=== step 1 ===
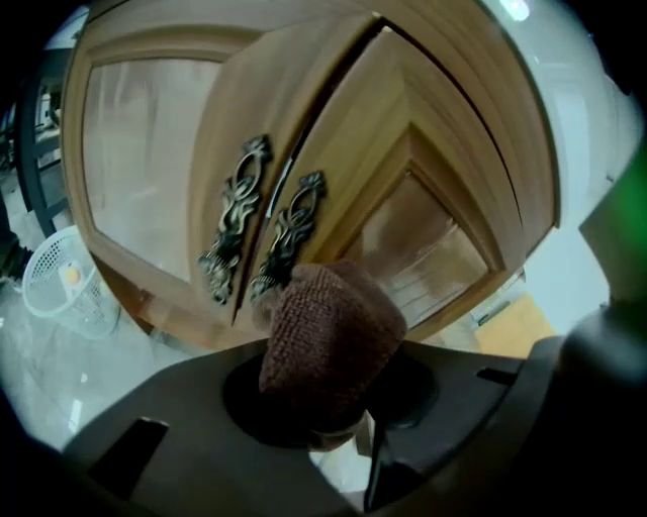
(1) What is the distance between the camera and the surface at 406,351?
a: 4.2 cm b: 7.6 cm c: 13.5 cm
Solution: b: 7.6 cm
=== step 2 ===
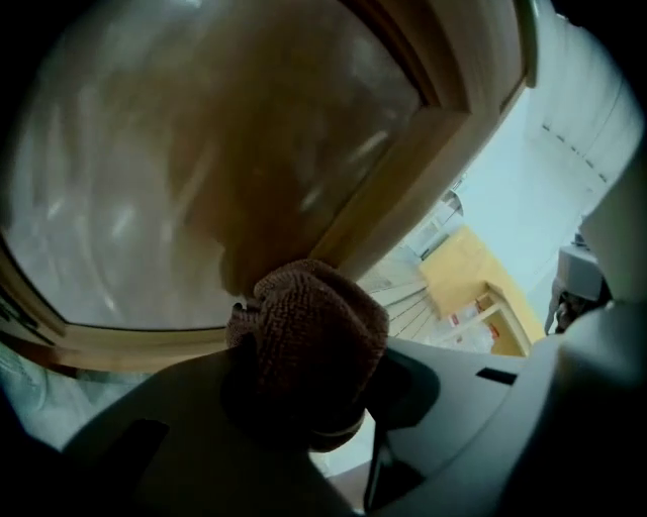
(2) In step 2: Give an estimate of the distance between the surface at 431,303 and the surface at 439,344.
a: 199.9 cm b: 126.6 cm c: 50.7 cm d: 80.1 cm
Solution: c: 50.7 cm
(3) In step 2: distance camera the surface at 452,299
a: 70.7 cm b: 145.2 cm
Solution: b: 145.2 cm
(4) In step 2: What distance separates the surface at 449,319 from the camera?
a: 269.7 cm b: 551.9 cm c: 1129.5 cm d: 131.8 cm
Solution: d: 131.8 cm
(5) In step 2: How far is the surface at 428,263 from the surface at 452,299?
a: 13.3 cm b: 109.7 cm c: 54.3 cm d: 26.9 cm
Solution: c: 54.3 cm
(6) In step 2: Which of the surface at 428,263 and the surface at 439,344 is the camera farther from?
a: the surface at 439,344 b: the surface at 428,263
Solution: b: the surface at 428,263
